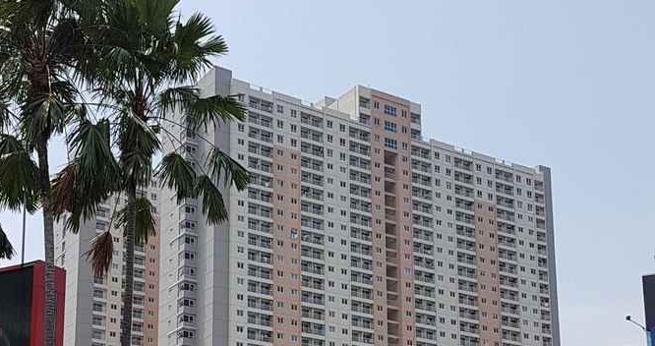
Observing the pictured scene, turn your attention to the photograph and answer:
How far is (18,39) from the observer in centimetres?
2428

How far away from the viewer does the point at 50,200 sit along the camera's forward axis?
2384 centimetres

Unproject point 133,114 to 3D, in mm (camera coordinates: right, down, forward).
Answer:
(-3695, -1113, 24135)

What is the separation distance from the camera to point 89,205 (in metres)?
24.1

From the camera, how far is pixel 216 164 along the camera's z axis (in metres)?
25.3

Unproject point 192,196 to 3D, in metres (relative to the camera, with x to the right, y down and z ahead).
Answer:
(-2.68, 0.46, 25.18)

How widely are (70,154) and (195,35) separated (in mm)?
3588

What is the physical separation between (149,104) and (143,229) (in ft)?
8.98

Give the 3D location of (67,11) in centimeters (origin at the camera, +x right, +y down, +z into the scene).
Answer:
(-502, -312, 2448)

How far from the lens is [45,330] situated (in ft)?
76.8

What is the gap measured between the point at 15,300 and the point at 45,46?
5.37m

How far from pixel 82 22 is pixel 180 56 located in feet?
6.61

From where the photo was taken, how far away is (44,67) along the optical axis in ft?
79.3

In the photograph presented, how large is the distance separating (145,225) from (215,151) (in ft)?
7.06

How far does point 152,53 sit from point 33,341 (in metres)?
6.30

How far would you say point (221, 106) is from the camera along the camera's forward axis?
2583 cm

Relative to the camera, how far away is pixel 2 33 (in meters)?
24.3

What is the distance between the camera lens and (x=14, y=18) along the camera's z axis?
78.5 feet
